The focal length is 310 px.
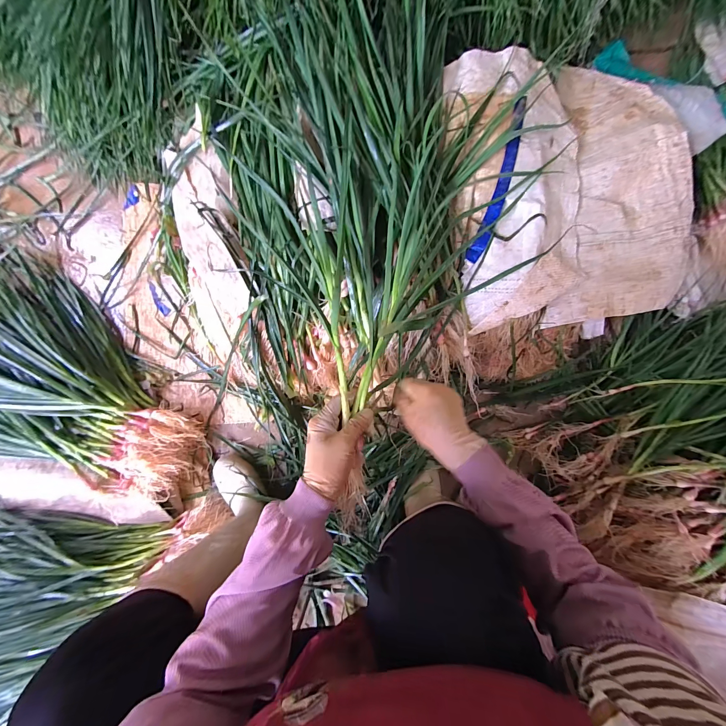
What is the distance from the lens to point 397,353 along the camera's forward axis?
52.0cm

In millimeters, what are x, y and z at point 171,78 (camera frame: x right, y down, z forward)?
(-410, -610, 663)

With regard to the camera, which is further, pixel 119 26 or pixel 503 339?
pixel 119 26

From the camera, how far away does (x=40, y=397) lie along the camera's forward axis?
64.4 centimetres

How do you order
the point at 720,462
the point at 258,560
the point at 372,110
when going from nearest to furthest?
the point at 258,560, the point at 372,110, the point at 720,462

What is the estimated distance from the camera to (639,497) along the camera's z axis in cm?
57.5

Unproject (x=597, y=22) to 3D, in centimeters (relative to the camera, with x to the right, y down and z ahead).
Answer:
(48.8, -70.8, 64.5)

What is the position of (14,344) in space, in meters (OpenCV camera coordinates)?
(-0.768, -0.040, 0.682)

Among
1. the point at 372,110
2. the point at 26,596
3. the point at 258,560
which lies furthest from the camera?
the point at 26,596

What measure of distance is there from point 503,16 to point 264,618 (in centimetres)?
100.3

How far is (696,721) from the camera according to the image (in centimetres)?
16.7

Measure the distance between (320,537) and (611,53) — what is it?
1056 millimetres

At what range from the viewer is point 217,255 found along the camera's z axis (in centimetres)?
55.6

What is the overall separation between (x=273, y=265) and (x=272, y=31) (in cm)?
35.7

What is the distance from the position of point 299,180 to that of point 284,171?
42mm

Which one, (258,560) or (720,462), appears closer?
(258,560)

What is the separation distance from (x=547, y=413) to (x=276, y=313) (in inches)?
23.77

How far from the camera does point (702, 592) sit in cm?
52.0

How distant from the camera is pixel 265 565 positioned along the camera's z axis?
29.5 cm

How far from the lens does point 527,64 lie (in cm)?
51.3

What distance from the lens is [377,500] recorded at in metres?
0.68

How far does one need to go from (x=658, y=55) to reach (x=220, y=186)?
1078 mm
